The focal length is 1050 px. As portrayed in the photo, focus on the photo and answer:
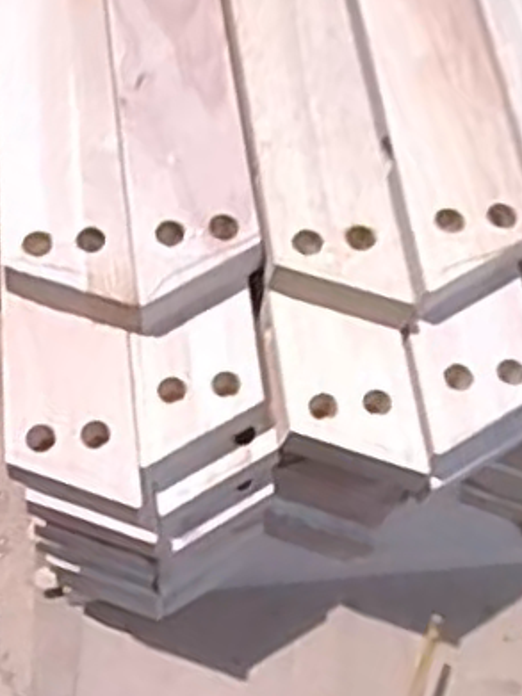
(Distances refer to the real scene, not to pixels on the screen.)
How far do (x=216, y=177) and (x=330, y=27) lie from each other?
78 millimetres

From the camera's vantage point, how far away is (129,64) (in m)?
0.377

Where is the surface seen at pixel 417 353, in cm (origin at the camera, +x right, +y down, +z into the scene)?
(5.2, 0.2, 36.0)

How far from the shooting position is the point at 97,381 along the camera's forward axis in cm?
34.9

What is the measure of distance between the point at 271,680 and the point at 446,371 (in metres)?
0.199

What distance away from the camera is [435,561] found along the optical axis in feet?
1.639

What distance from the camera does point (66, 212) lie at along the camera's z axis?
0.351 meters

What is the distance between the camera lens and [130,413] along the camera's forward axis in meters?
0.344

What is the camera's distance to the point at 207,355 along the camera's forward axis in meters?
0.354

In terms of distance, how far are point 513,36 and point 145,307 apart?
172 millimetres

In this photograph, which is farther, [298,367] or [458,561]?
[458,561]

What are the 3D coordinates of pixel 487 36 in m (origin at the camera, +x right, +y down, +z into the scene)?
(0.082, -0.114, 0.393)

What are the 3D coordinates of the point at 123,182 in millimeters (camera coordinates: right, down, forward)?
(-47, -57, 357)

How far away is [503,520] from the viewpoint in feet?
1.639

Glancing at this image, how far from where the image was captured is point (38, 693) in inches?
18.60

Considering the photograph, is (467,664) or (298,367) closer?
(298,367)

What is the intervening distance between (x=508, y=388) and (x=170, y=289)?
0.116m

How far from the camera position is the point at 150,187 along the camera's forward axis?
0.356 m

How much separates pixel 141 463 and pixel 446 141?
153 millimetres

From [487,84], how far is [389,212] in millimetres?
68
